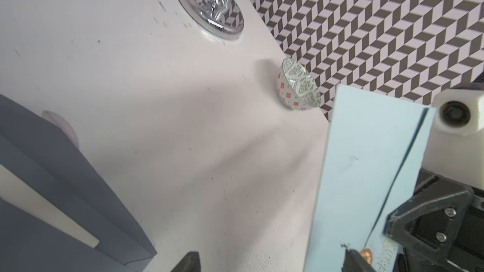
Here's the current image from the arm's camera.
**Question:** Checking: how far is the grey envelope at 24,195 from my camera right now, in inches? Roughly is fine.
**Answer:** 6 inches

**Question:** Could you tell me how far to the left or right the grey envelope at 24,195 is from the fingers, in inches? Roughly is fine.
**Answer:** left by 7 inches

